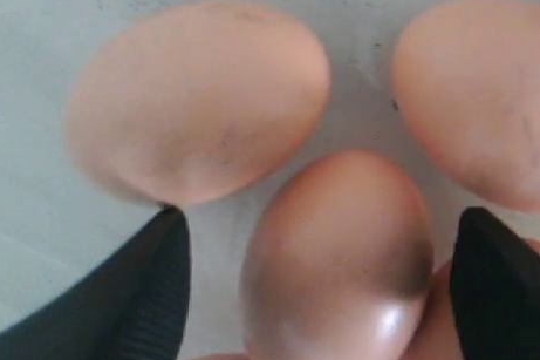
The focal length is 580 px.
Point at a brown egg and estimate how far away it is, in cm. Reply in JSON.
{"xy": [336, 272], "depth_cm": 11.6}
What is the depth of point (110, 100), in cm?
11.5
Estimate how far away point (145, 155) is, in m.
0.113
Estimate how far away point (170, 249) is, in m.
0.100
